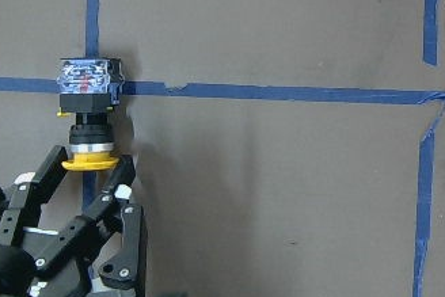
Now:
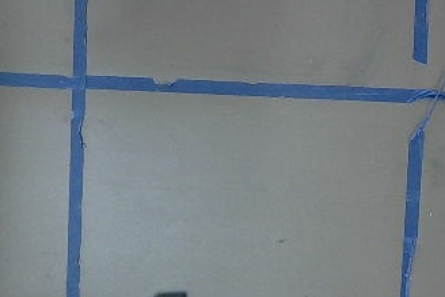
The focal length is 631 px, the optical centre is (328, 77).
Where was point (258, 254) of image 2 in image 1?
[269, 257]
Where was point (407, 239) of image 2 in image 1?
[418, 241]
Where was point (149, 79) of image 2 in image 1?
[161, 83]
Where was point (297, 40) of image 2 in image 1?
[307, 42]
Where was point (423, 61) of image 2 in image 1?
[433, 63]
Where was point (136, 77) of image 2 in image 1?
[146, 81]
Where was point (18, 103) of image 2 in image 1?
[29, 108]
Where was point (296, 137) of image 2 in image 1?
[306, 140]
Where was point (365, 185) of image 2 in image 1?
[376, 187]
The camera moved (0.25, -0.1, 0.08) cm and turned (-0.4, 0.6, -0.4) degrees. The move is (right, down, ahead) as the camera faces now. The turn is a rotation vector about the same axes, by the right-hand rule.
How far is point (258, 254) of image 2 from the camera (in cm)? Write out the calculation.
Same point in image 1: (269, 257)
Lens distortion: small
With the camera's turn undone = (269, 257) rotated by (0.4, -0.6, 0.4) degrees = (261, 252)
Shift in x = 261 - 258 = 3 px, too small to triangulate
Depth by eye ≈ 45.1 cm
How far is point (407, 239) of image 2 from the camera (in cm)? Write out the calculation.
Same point in image 1: (418, 241)
Lens distortion: small
With the camera's turn undone = (418, 241) rotated by (0.4, -0.6, 0.4) degrees = (410, 237)
Shift in x = 410 - 407 = 3 px, too small to triangulate
Depth by eye ≈ 44.6 cm
